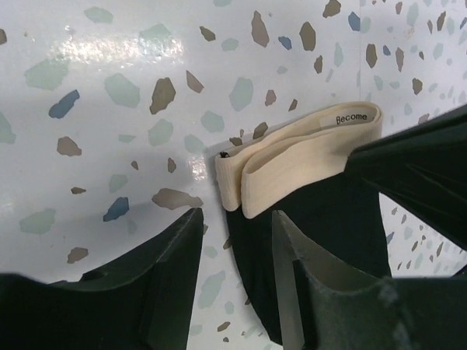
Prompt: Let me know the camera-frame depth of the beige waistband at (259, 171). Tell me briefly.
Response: 180 mm.

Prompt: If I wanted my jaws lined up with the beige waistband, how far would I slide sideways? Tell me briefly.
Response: Should be 12 mm to the right.

